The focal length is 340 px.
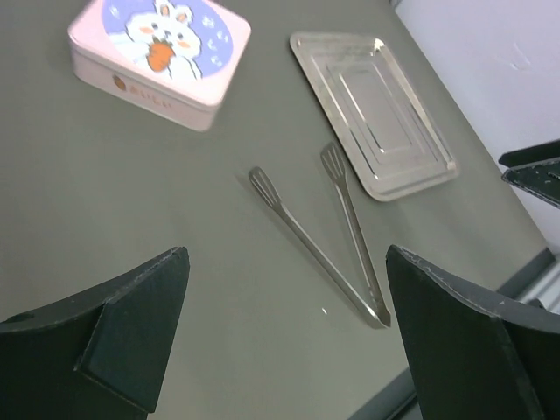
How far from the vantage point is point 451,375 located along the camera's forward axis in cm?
9.0

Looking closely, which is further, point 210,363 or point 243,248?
point 243,248

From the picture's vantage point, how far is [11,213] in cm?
33.8

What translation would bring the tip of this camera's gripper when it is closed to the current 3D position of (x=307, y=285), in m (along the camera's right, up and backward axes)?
(0.029, -0.078, -0.292)

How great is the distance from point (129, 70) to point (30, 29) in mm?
155

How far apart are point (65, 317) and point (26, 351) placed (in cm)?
1.5

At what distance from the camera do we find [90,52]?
0.383 m

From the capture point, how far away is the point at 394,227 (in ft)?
1.782

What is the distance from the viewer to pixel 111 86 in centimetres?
42.2

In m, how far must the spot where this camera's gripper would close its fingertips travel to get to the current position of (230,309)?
0.266

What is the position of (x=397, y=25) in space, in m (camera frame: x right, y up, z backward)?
(0.269, 0.439, -0.805)

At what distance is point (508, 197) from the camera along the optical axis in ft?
2.338

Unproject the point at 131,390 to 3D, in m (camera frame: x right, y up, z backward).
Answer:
(-0.043, -0.051, -0.096)

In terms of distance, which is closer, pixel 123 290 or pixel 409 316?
pixel 123 290

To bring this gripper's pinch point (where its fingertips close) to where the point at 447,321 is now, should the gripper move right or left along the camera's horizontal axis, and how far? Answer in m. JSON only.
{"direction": "right", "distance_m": 0.043}

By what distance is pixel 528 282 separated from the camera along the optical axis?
2.080ft

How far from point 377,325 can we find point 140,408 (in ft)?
1.341

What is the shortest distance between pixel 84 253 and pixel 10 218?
0.076 meters

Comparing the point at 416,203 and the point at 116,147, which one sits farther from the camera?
the point at 416,203

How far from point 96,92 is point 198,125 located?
0.130 meters

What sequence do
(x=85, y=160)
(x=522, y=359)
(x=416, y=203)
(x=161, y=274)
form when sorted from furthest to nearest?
(x=416, y=203) > (x=85, y=160) > (x=161, y=274) > (x=522, y=359)

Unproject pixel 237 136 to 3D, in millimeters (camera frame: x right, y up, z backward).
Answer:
(-67, 106, -489)

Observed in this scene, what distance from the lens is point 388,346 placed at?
457 millimetres

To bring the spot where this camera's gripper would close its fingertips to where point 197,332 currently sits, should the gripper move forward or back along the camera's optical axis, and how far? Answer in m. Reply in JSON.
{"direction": "forward", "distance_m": 0.217}

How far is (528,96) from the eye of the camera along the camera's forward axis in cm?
70.3

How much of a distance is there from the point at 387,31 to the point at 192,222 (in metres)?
0.654

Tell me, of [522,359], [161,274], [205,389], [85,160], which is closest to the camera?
[522,359]
